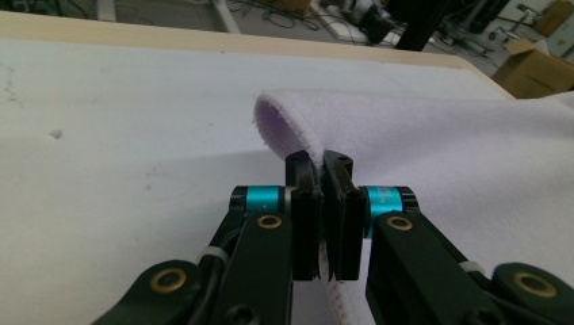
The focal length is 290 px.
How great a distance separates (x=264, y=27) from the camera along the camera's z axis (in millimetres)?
1810

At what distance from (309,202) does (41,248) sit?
118 millimetres

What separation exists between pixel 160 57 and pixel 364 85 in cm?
19.6

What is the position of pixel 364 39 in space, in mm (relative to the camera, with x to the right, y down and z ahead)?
(557, -880, 2103)

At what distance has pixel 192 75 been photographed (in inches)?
8.98

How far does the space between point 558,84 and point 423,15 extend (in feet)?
5.755

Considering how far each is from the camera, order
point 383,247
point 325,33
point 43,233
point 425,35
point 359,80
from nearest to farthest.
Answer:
point 383,247 → point 43,233 → point 359,80 → point 425,35 → point 325,33

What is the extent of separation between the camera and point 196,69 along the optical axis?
23.5 centimetres

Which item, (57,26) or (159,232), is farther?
(57,26)

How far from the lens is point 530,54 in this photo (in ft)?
6.988

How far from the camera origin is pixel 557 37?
119.79 inches

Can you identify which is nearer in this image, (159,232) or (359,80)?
(159,232)

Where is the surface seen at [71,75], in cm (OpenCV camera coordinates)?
(-14.1, -5.7, 18.9)

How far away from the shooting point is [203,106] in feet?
0.684

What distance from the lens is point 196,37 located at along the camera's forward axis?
0.972 ft

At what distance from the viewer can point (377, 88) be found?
31.0 centimetres

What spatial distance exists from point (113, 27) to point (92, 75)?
0.096 meters

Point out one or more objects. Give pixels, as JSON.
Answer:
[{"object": "stitched hem", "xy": [287, 133]}]
